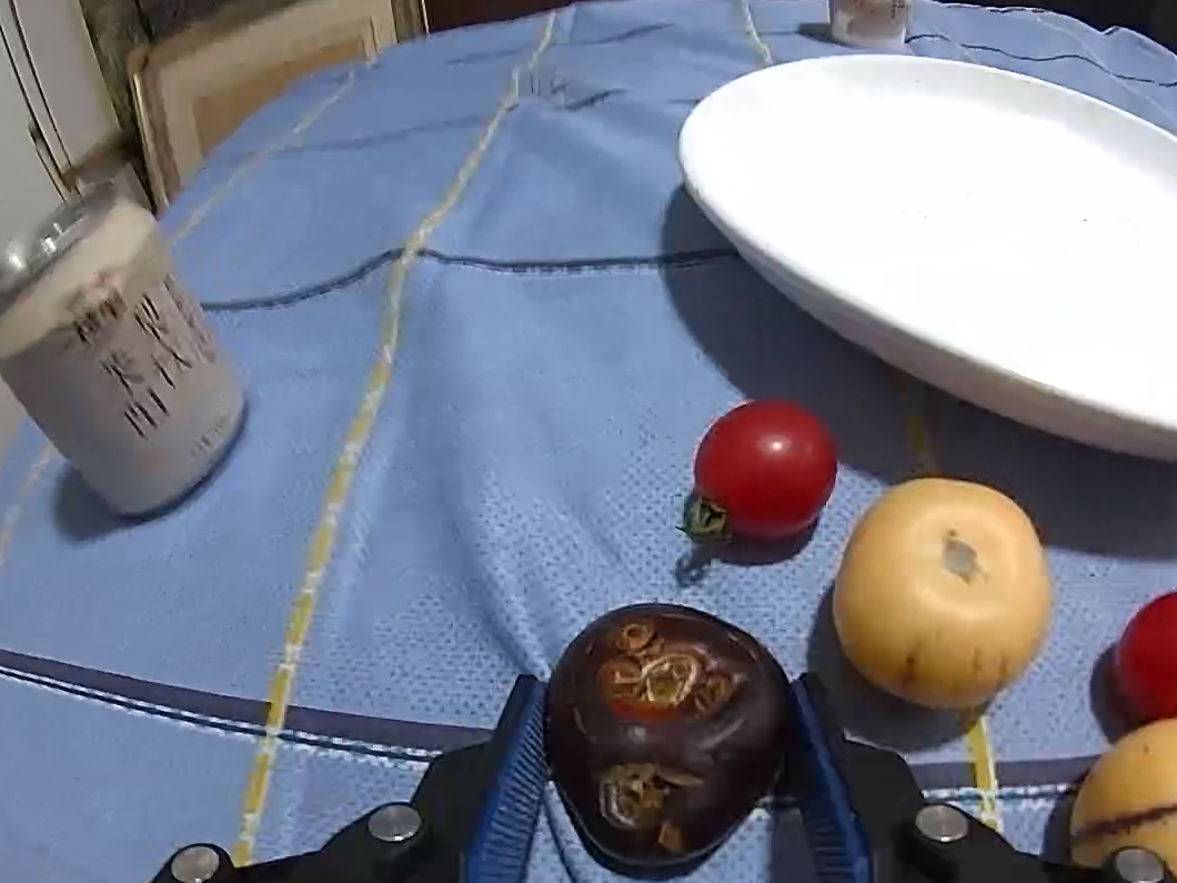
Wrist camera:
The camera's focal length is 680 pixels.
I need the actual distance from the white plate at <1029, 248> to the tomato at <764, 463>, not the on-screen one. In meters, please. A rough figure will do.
About 0.16 meters

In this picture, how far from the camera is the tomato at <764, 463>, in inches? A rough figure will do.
About 5 inches

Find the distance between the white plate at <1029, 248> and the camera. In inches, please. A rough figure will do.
About 8 inches

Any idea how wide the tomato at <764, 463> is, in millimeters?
About 29 millimeters

